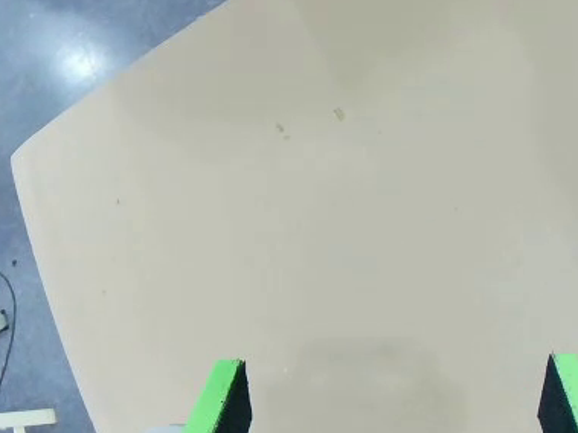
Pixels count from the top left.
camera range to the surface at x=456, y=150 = 46.2 centimetres
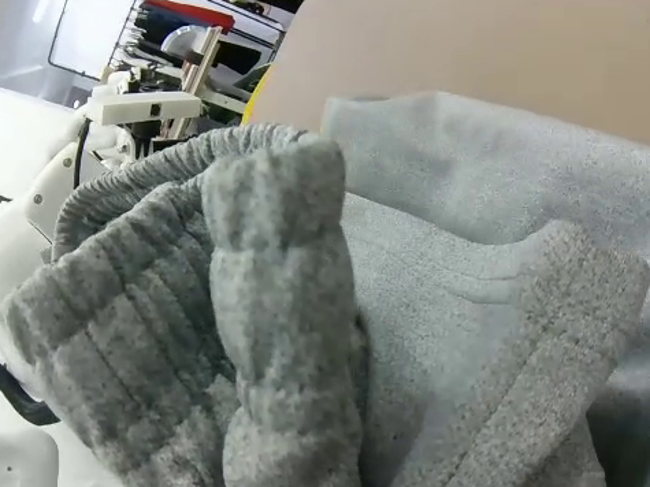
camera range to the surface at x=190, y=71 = 200.4 centimetres
